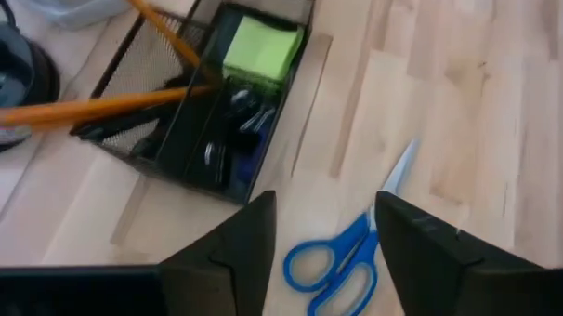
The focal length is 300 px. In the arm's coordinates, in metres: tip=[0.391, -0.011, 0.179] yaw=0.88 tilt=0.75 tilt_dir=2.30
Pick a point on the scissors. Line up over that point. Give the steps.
Scissors: pixel (351, 246)
Where the gripper would land: (293, 241)
Gap right in the image ~ 0.041 m
Gap up in the image ~ -0.004 m
Image right, in the arm's axes = (cos(yaw), sin(yaw)) = (cos(0.88), sin(0.88)) = (0.637, 0.771)
Image up, in the arm's axes = (-sin(yaw), cos(yaw)) = (-0.771, 0.637)
Move = gap right * image right + gap up * image up = 0.041 * (0.637, 0.771) + (-0.004) * (-0.771, 0.637) = (0.029, 0.029) m
Target = tip + move = (0.391, -0.011) + (0.029, 0.029) = (0.420, 0.018) m
Distance to move = sqrt(0.029**2 + 0.029**2) = 0.041 m
Lined up before the move (within 0.02 m)? 0.041 >= 0.02, so no
